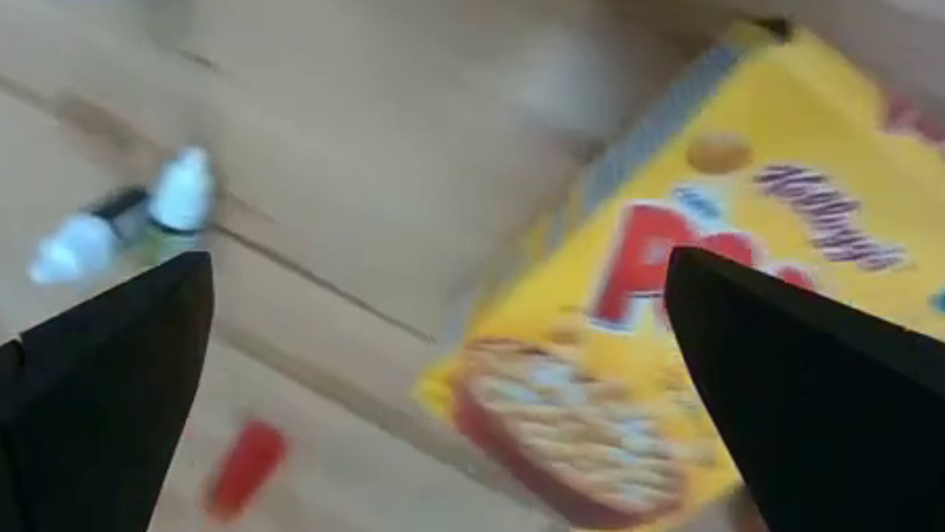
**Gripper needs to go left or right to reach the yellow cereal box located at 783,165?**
right

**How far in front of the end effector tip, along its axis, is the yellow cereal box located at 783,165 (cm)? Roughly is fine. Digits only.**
3

